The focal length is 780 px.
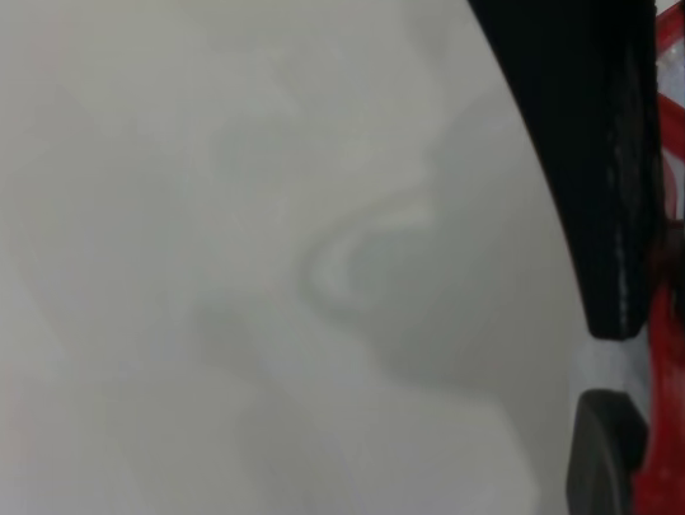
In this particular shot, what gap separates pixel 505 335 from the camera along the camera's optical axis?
0.31 m

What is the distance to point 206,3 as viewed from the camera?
43.2 cm

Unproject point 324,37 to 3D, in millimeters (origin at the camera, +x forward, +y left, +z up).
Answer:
(399, 9, 112)

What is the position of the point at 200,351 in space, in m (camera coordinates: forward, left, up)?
(0.346, 0.063, -0.042)

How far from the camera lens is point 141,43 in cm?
43.2

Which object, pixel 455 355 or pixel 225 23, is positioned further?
pixel 225 23

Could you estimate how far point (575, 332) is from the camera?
0.30m

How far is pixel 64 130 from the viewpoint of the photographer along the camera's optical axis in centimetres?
42.1

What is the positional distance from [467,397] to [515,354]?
0.03 metres

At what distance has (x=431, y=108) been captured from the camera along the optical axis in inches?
14.36

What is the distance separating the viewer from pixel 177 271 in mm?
366

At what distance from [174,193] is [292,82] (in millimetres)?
82

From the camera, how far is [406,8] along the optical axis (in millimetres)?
393

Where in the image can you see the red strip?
(675, 388)

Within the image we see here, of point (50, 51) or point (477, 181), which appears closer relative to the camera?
point (477, 181)

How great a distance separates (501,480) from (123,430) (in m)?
0.16

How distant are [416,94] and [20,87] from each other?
8.95 inches
